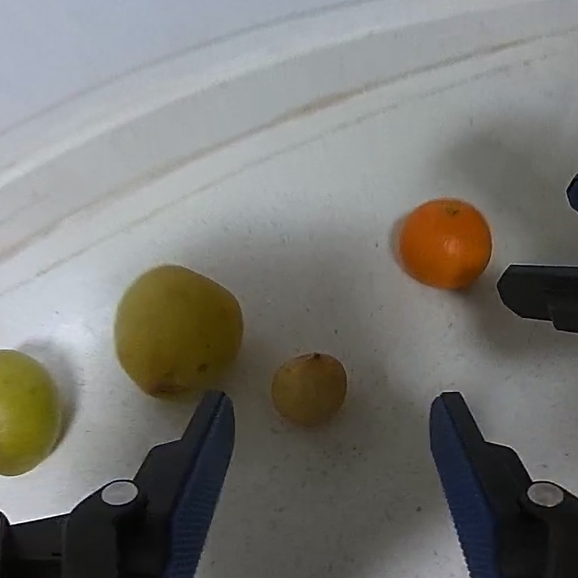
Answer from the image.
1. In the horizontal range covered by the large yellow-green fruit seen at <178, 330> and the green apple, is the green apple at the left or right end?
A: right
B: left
B: left
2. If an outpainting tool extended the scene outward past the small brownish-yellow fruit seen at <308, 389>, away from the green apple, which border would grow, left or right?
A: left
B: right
B: right
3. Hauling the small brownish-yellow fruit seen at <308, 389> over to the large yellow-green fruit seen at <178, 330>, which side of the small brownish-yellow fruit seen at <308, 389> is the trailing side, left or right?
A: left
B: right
B: right
